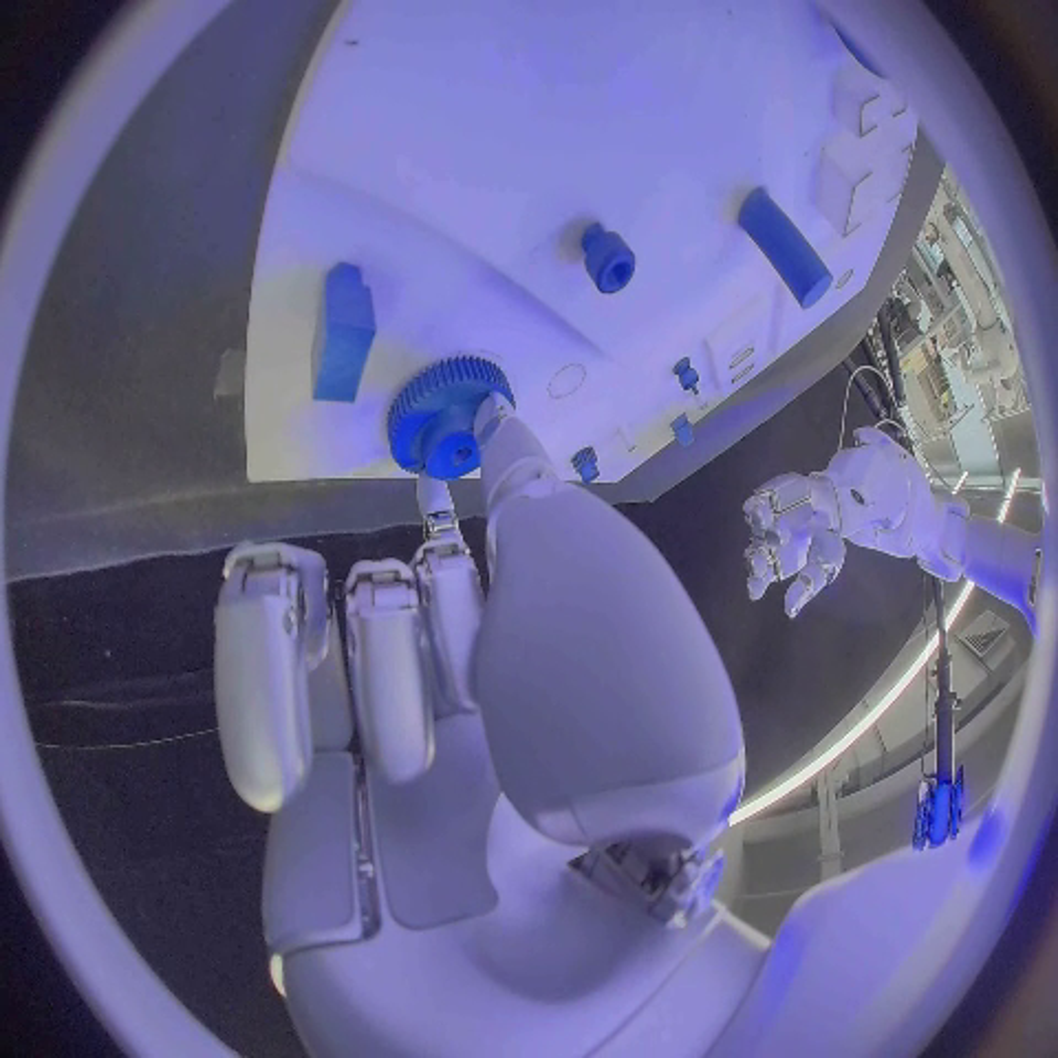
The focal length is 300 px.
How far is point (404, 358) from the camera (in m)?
0.099
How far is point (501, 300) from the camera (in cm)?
9.5
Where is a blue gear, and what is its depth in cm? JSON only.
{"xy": [450, 422], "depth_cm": 11.8}
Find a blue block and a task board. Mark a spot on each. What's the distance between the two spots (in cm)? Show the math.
Blue block: pixel (342, 329), depth ≈ 5.4 cm
Task board: pixel (552, 199), depth ≈ 5.9 cm
Offset across the image ≈ 5.8 cm
Depth offset = 5.9 − 5.4 = 0.5 cm
Straight-line distance = √(offset across the image² + depth offset²) = √(5.8² + 0.5²) = 5.8 cm
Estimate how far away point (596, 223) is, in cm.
6.8
